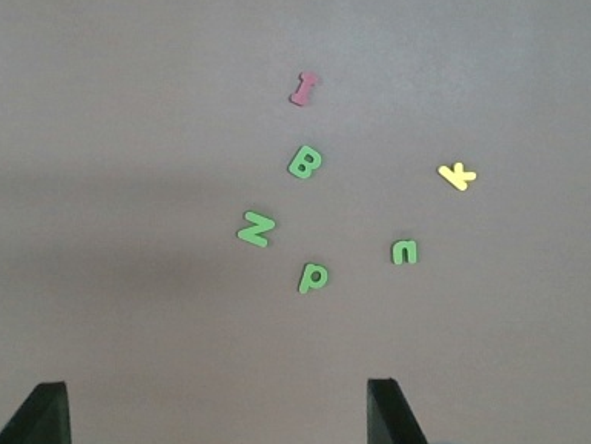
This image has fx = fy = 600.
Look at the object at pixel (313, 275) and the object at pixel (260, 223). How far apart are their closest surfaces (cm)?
approx. 4.6 cm

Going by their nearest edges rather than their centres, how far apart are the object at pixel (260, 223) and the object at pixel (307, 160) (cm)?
approx. 5.1 cm

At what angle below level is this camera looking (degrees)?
approx. 79 degrees

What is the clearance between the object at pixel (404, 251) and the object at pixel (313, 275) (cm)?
approx. 6.7 cm

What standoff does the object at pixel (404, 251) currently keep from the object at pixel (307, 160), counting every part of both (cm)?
approx. 11.0 cm

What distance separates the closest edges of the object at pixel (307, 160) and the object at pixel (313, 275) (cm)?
approx. 8.9 cm

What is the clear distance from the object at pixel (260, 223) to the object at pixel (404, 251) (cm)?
approx. 12.1 cm

